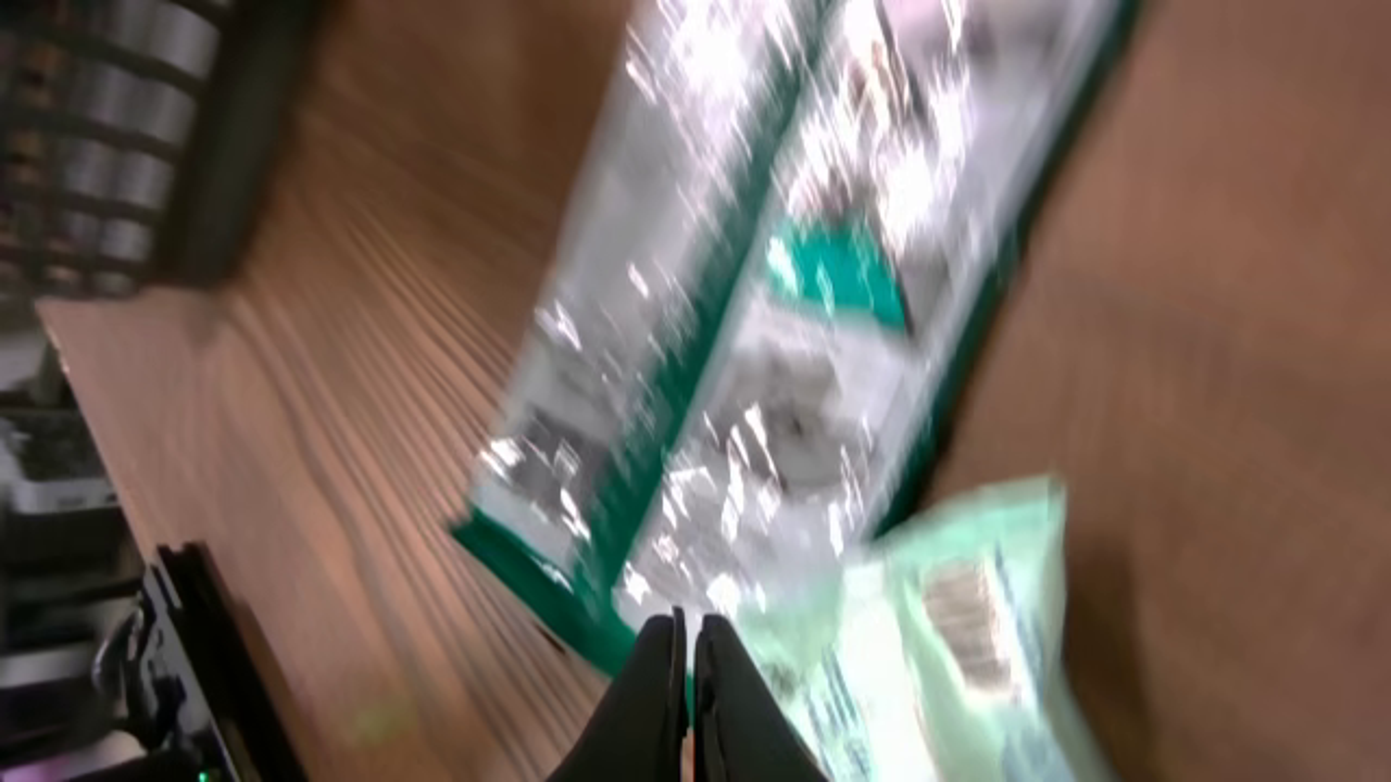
### Is the barcode too wide for a parallel gripper with a 3.1 centimeters stroke? Return JSON.
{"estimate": false}

### Does the pale green sachet need moving right or left to be centred horizontally in the frame? Return JSON.
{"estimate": "left"}

### camera frame: the location of the barcode at (x=963, y=604) relative to the pale green sachet at (x=909, y=652), as left/right, up/down, forward/back distances? In centimetres, please. Positive means right and down and forward. Return JSON.
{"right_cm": 1.0, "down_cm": -1.3, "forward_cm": -0.7}

